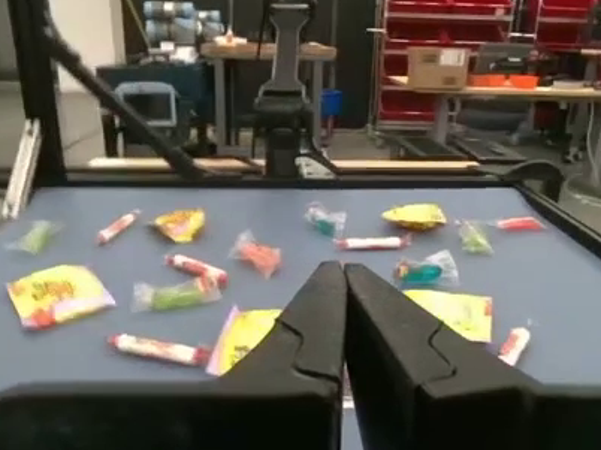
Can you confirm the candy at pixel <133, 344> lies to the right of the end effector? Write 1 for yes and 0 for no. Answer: 0
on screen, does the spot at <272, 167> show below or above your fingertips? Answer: In the frame, the spot at <272, 167> is above the fingertips.
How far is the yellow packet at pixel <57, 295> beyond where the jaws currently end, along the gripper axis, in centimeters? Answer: Looks like 28.1 cm.
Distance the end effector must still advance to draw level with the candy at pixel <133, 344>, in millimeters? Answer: That'd be 214 mm.
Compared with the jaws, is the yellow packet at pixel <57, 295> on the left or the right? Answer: Looks like left.
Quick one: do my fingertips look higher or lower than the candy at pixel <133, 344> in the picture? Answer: The fingertips are higher in the picture.
